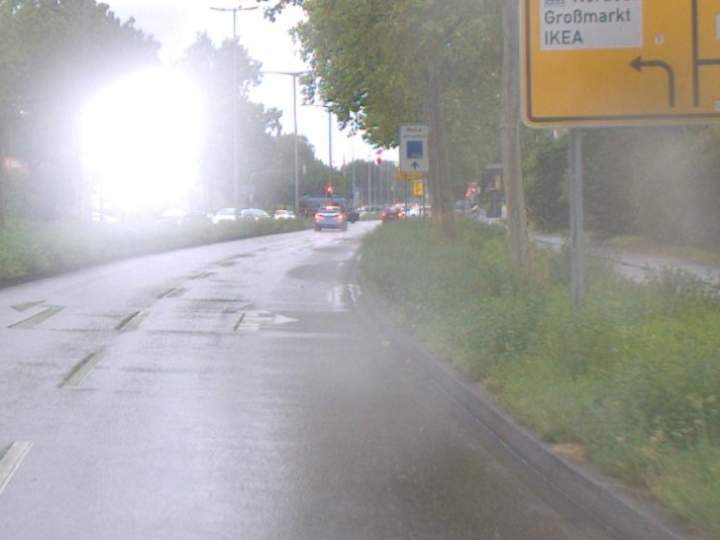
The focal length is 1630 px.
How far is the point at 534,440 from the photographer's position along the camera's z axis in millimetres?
10268

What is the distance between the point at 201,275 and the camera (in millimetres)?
16971

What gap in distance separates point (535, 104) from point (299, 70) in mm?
2406

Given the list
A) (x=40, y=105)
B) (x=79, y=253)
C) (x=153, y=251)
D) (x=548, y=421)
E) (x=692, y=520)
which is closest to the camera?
(x=692, y=520)

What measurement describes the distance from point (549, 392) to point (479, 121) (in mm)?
6441

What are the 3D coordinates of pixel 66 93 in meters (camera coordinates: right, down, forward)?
(-13.01, -7.48, 71.44)

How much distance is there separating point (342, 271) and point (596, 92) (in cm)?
307

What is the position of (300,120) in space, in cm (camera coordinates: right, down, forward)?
(-62, -147, 1686)

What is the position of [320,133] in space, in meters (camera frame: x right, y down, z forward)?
(-0.40, -1.34, 16.79)

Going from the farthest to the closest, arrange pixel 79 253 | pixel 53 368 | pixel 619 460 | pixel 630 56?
pixel 79 253 > pixel 630 56 > pixel 53 368 > pixel 619 460

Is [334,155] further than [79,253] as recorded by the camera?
No

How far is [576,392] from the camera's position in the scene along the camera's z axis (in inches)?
388

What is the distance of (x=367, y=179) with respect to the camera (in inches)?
665

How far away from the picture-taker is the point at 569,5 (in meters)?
16.7

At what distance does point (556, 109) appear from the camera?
54.8 feet

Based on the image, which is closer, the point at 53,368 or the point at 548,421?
the point at 548,421

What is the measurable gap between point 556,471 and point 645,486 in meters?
1.39

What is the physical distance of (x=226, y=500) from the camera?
27.1ft

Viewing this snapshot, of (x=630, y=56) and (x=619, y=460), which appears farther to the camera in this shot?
(x=630, y=56)

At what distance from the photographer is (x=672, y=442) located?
8.16m

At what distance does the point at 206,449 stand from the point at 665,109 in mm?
8234

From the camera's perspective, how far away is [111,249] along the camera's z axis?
39.7 m

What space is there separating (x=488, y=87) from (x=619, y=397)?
8907 millimetres
